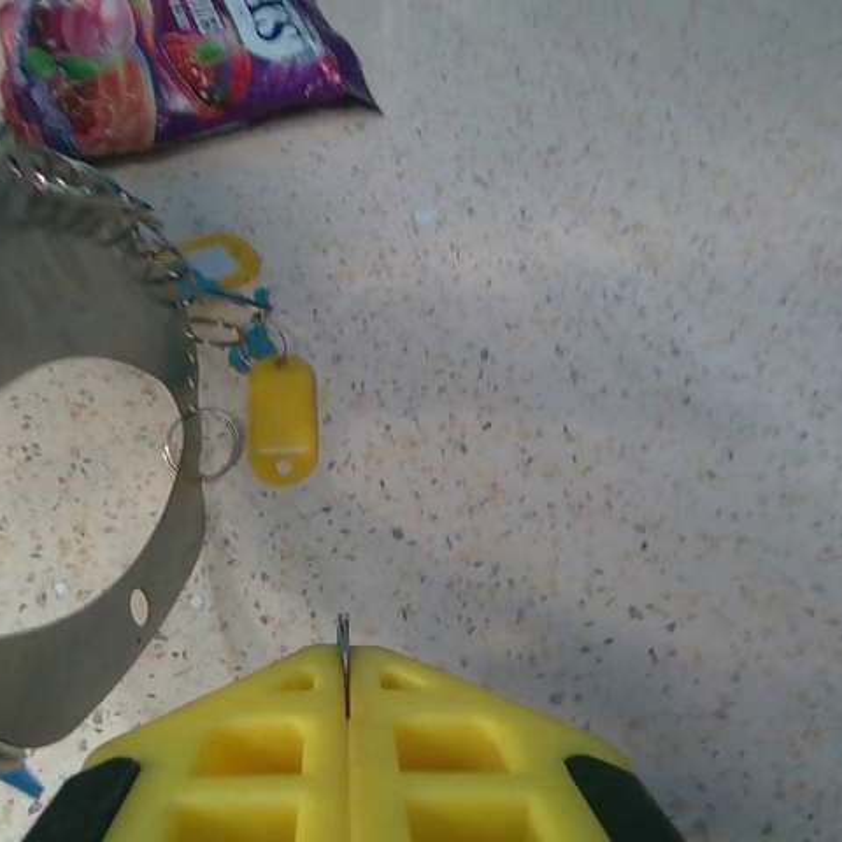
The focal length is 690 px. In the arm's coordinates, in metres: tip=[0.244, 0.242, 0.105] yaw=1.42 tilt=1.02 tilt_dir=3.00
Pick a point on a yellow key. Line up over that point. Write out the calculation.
Yellow key: at (281, 418)
Going straight down, the gripper lands at: (353, 767)
Gap right in the picture ≈ -0.022 m
Gap up in the picture ≈ 0.106 m
Picture right, in the arm's axes = (cos(yaw), sin(yaw)) = (cos(1.42), sin(1.42)) = (0.150, 0.989)
Picture up, in the arm's axes = (-sin(yaw), cos(yaw)) = (-0.989, 0.150)
Move = gap right × picture right + gap up × picture up = -0.022 × (0.150, 0.989) + 0.106 × (-0.989, 0.150) = (-0.108, -0.006) m
Target = tip + move = (0.244, 0.242) + (-0.108, -0.006) = (0.136, 0.236) m
Length of the move = √((-0.108)² + (-0.006)²) = 0.108 m
Lined up already (within 0.02 m)? 0.108 ≥ 0.02, so no
